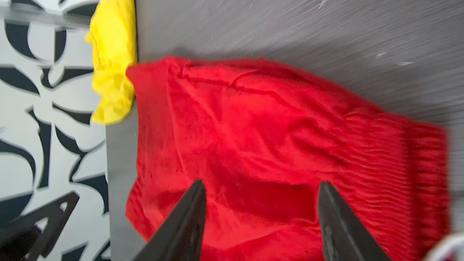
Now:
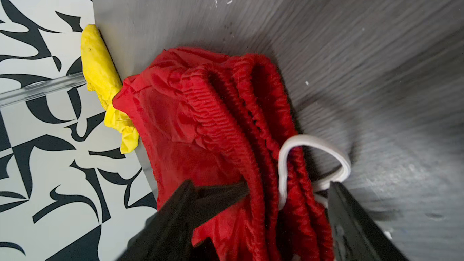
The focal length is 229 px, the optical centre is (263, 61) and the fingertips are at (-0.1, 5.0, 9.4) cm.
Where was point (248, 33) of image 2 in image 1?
[420, 100]
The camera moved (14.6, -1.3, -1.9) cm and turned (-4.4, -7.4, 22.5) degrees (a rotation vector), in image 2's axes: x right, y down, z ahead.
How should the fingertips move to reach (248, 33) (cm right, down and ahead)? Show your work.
In image 1: (420, 100)
Lens distortion: small
Corrected for the turn = (420, 100) rotated by (4.4, 7.4, -22.5) degrees = (467, 10)
Disparity in x = 467 - 248 = 219 px
Pixels from centre = 467 - 263 = 204 px
Depth = (focal length * move right - pixels from centre * move ahead) / disparity = (229 * 14.6 - 204 * (-1.9)) / 219 = (3343.4 - (-387.6)) / 219 = 3731 / 219 = 17.0 cm
Right of the camera: about -1.1 cm
Down from the camera: about -1.9 cm
From the fingertips = (right, down, depth) - fingertips = (-1.1, -1.9, 17.0) - (-0.1, 5.0, 9.4) = (-1.0, -6.9, 7.6) cm
Between the fingers? no
